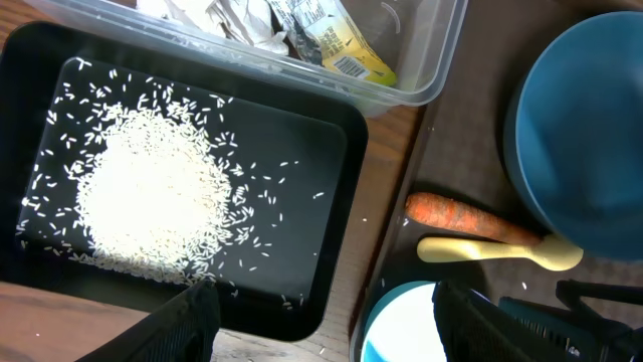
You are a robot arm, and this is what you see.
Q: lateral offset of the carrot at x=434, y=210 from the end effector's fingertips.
Right by 0.091 metres.
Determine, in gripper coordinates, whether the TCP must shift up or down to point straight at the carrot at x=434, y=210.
Down.
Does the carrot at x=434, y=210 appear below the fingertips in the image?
No.
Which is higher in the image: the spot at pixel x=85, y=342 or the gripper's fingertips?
The gripper's fingertips.
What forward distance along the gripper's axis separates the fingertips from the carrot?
0.160 metres.
